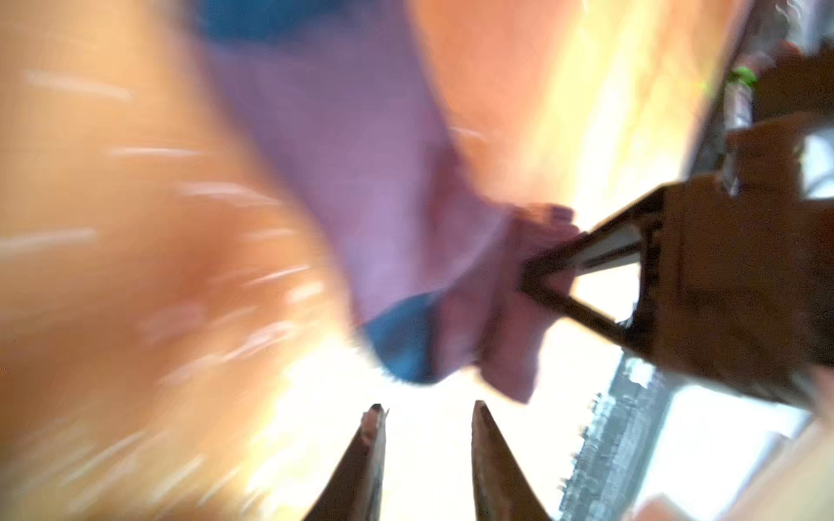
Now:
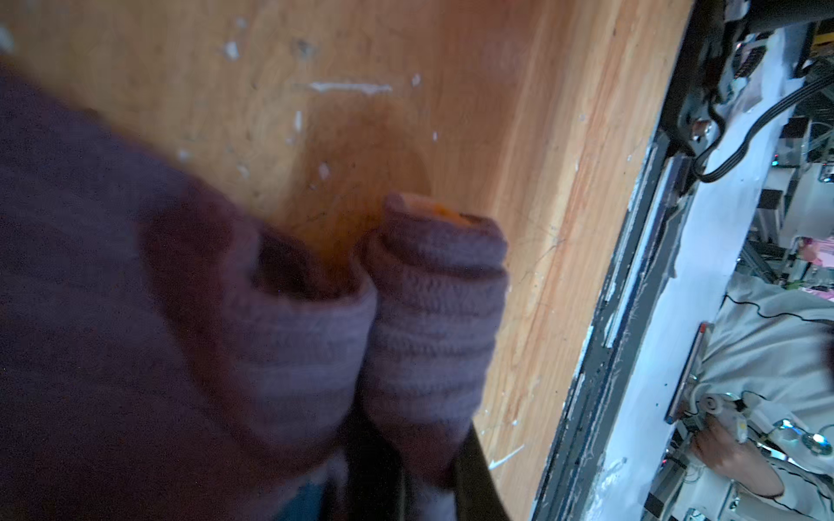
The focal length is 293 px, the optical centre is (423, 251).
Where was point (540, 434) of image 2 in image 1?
[559, 423]
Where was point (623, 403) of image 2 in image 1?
[658, 465]
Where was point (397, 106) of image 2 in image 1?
[486, 146]
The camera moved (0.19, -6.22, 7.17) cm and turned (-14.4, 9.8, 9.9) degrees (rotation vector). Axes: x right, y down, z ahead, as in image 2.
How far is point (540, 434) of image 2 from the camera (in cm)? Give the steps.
Same point in image 1: (559, 423)
Lens distortion: small, but non-square pixels can throw off triangulation
Estimated depth ≈ 18.3 cm
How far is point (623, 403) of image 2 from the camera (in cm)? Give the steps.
Same point in image 1: (658, 465)
Lens distortion: small, but non-square pixels can throw off triangulation
Estimated depth ≈ 28.4 cm
